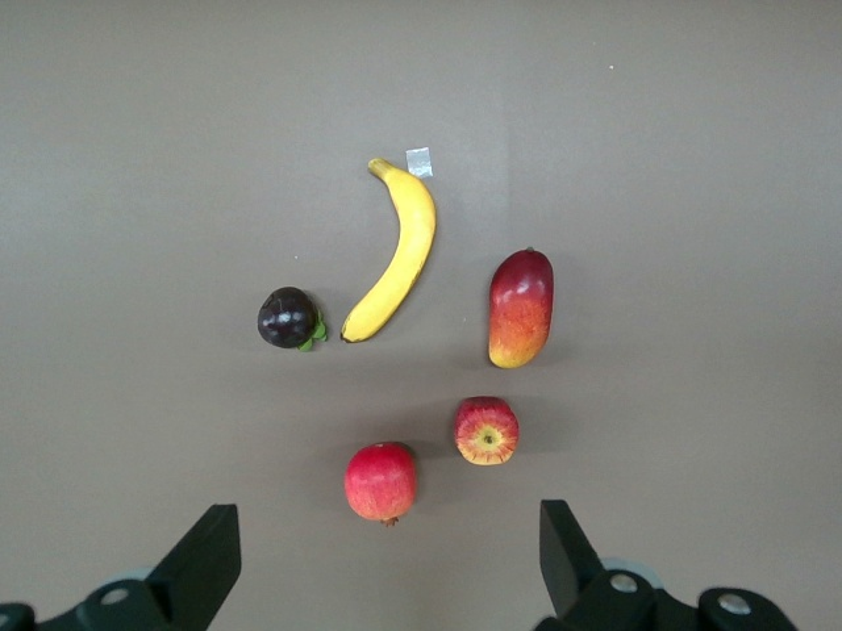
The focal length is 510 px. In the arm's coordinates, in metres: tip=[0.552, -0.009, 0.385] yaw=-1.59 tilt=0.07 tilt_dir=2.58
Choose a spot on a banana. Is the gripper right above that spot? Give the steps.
Banana: pixel (397, 254)
Where the gripper would land: (430, 323)
Gap right in the image ≈ -0.029 m
Gap up in the image ≈ 0.075 m
Image right, in the arm's axes = (cos(yaw), sin(yaw)) = (cos(-1.59), sin(-1.59)) = (-0.019, -1.000)
Image up, in the arm's axes = (-sin(yaw), cos(yaw)) = (1.000, -0.019)
Move = gap right * image right + gap up * image up = -0.029 * (-0.019, -1.000) + 0.075 * (1.000, -0.019) = (0.076, 0.028) m
Goal = tip + move = (0.552, -0.009) + (0.076, 0.028) = (0.628, 0.019) m
Length of the move = sqrt(0.076^2 + 0.028^2) = 0.081 m
Lined up (within 0.02 m)? 0.081 >= 0.02, so no
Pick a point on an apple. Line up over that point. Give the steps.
Apple: pixel (488, 429)
Where the gripper would land: (430, 323)
Gap right in the image ≈ 0.060 m
Gap up in the image ≈ -0.099 m
Image right, in the arm's axes = (cos(yaw), sin(yaw)) = (cos(-1.59), sin(-1.59)) = (-0.019, -1.000)
Image up, in the arm's axes = (-sin(yaw), cos(yaw)) = (1.000, -0.019)
Move = gap right * image right + gap up * image up = 0.060 * (-0.019, -1.000) + (-0.099) * (1.000, -0.019) = (-0.100, -0.058) m
Goal = tip + move = (0.552, -0.009) + (-0.100, -0.058) = (0.452, -0.067) m
Length of the move = sqrt((-0.100)^2 + (-0.058)^2) = 0.116 m
Already lined up (within 0.02 m)? 0.116 >= 0.02, so no
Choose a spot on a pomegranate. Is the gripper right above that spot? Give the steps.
Pomegranate: pixel (380, 481)
Where the gripper would land: (430, 323)
Gap right in the image ≈ -0.049 m
Gap up in the image ≈ -0.151 m
Image right, in the arm's axes = (cos(yaw), sin(yaw)) = (cos(-1.59), sin(-1.59)) = (-0.019, -1.000)
Image up, in the arm's axes = (-sin(yaw), cos(yaw)) = (1.000, -0.019)
Move = gap right * image right + gap up * image up = -0.049 * (-0.019, -1.000) + (-0.151) * (1.000, -0.019) = (-0.150, 0.052) m
Goal = tip + move = (0.552, -0.009) + (-0.150, 0.052) = (0.402, 0.043) m
Length of the move = sqrt((-0.150)^2 + 0.052^2) = 0.159 m
Lined up (within 0.02 m)? 0.159 >= 0.02, so no
